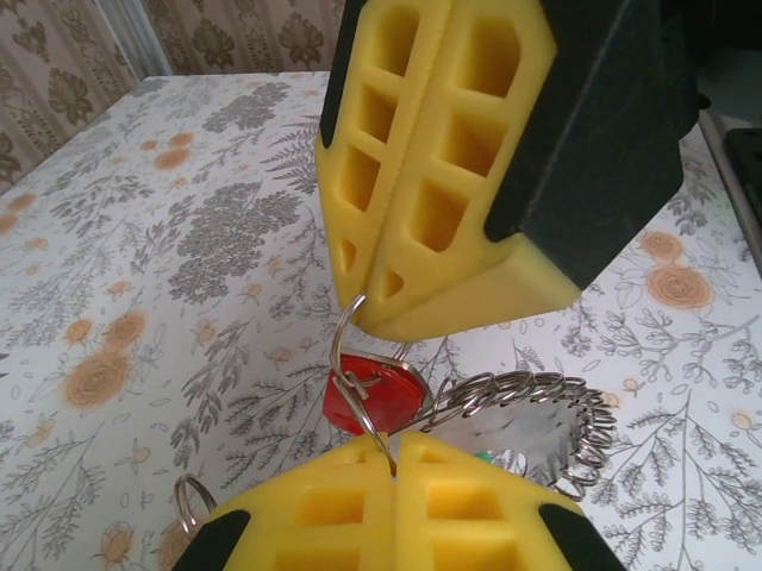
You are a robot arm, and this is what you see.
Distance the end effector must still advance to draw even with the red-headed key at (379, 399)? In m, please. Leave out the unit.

0.021

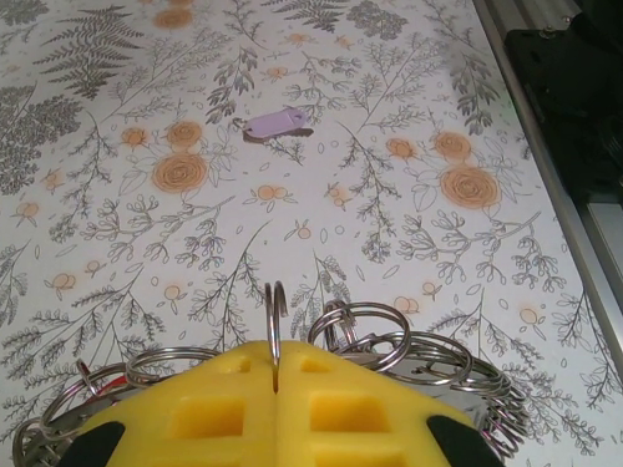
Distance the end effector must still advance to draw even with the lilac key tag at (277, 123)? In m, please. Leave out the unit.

0.292

